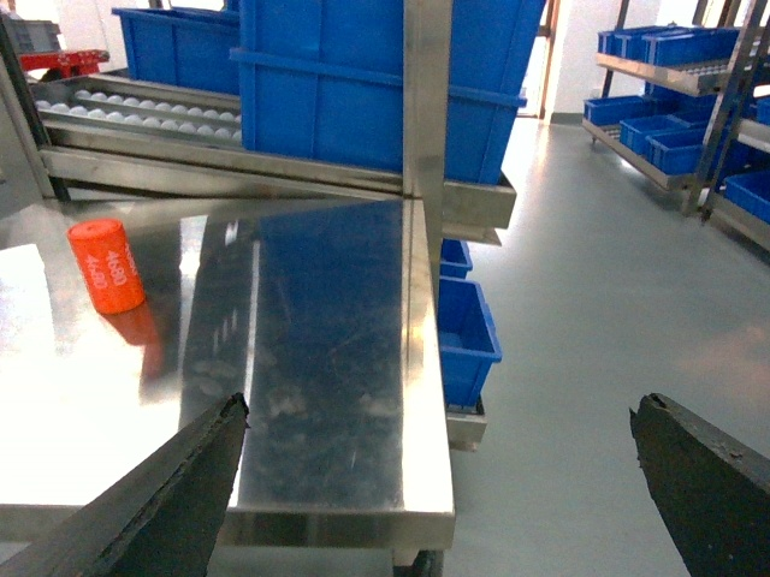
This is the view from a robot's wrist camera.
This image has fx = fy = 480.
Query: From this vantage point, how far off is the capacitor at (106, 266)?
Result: 44.8 cm
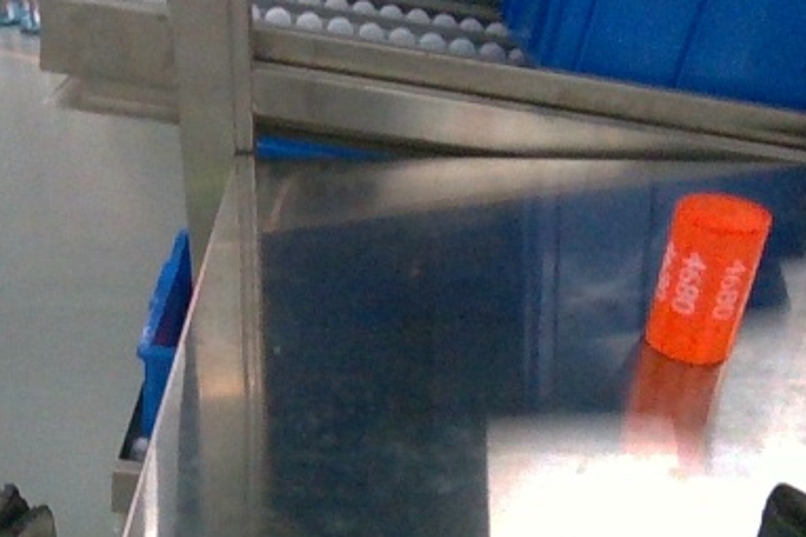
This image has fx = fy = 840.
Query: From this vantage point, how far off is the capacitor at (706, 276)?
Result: 43.9 cm
